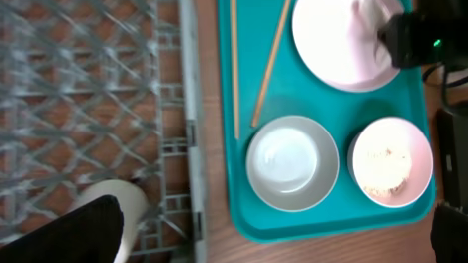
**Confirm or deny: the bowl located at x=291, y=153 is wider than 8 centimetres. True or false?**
true

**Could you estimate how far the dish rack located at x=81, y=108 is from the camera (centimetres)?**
It's about 39.9 centimetres away.

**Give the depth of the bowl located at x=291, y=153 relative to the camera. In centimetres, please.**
The bowl located at x=291, y=153 sits about 45.1 centimetres away.

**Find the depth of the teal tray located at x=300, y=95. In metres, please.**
That's 0.472 metres.

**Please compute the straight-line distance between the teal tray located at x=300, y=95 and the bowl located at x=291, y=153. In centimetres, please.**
Around 8.6 centimetres, point to point.

